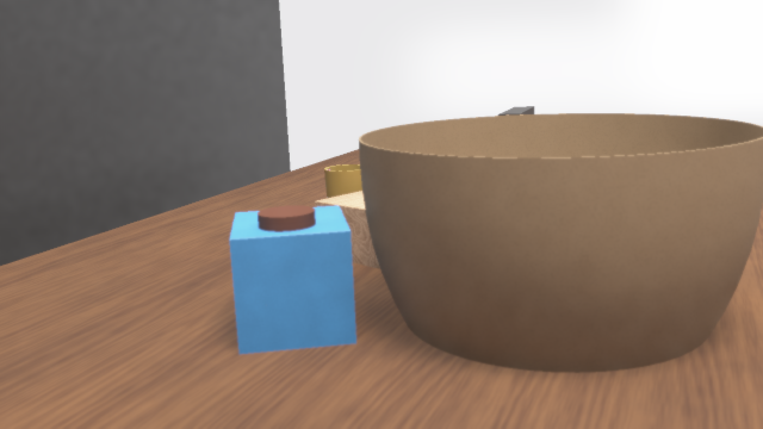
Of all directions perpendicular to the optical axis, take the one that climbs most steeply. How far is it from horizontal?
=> 78°
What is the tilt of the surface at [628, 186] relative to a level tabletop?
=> 89°
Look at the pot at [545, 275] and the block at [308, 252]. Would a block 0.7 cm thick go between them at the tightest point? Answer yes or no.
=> yes
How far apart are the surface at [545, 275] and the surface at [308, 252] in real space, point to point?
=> 11.8 cm
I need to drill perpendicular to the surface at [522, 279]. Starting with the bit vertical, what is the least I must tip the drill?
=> 80°
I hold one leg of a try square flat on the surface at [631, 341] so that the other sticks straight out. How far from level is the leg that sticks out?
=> 21°
